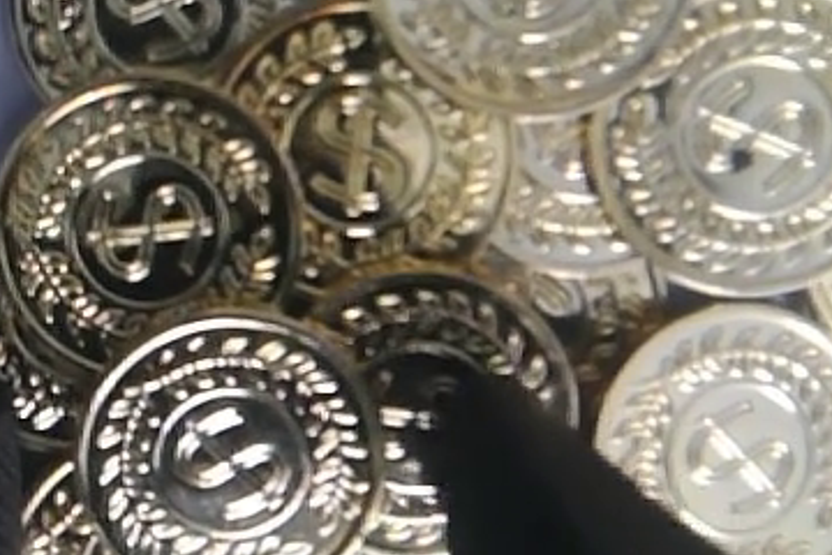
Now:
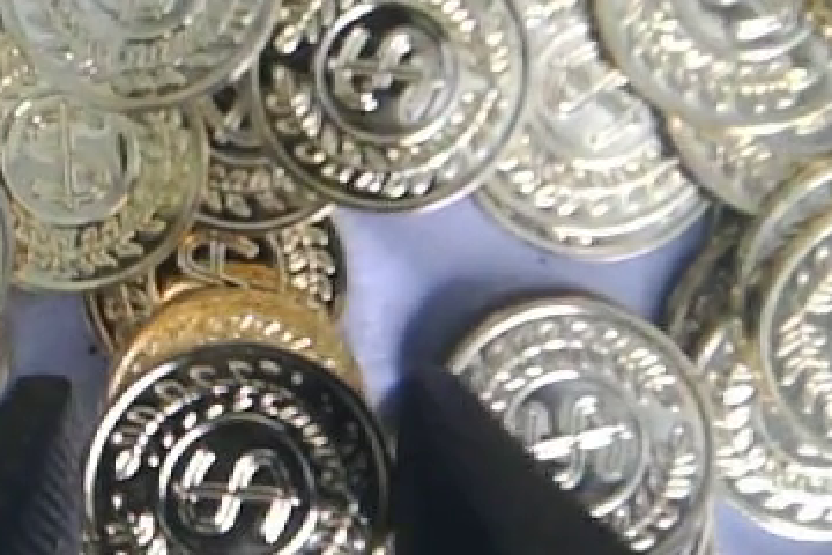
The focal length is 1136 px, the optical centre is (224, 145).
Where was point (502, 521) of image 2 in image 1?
on the gripper
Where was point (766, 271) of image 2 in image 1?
out of view
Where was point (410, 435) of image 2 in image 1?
on the gripper
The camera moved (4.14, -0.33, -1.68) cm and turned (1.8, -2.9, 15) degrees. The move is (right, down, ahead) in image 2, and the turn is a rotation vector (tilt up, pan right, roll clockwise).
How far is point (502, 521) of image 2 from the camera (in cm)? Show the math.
Same point in image 1: it moves with the camera, so can't triangulate
Depth: about 8.7 cm
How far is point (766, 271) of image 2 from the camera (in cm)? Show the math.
Same point in image 1: out of view, so can't triangulate
Depth: about 13.5 cm
